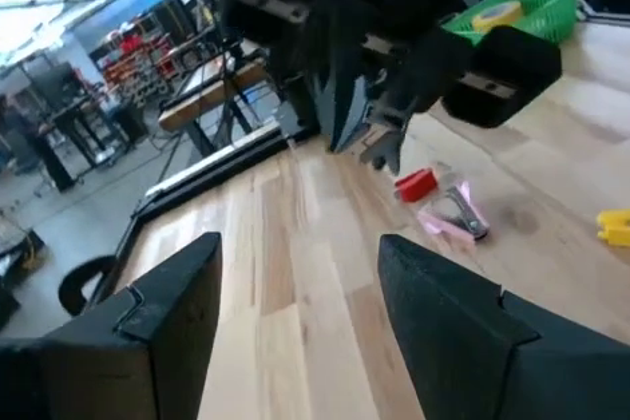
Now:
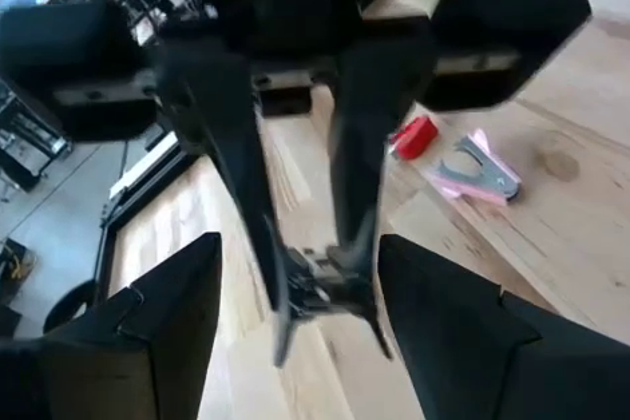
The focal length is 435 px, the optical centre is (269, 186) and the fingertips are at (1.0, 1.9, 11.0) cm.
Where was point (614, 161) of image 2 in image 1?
[566, 225]
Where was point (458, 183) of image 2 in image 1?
[440, 220]
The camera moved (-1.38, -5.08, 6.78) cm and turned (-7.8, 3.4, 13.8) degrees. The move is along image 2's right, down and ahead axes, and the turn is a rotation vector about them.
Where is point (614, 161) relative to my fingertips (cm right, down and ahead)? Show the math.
Same point in image 1: (566, 225)
Lens distortion: small
Without the rotation = (566, 225) rotated by (7.8, -3.4, -13.8) degrees = (526, 99)
Disparity in x = 526 - 614 = -88 px
Pixels from centre = 526 - 269 = 257 px
Depth = (focal length * move right - pixels from centre * move ahead) / disparity = (435 * (-1.38) - 257 * 6.78) / (-88) = (-600.3 - 1742.46) / (-88) = -2342.76 / (-88) = 26.6 cm
Right of the camera: about 21.4 cm
Down from the camera: about -1.6 cm
Offset = (right, down, depth) - fingertips = (21.4, -1.6, 26.6) - (1.0, 1.9, 11.0) = (20.4, -3.5, 15.6) cm
Between the fingers? no
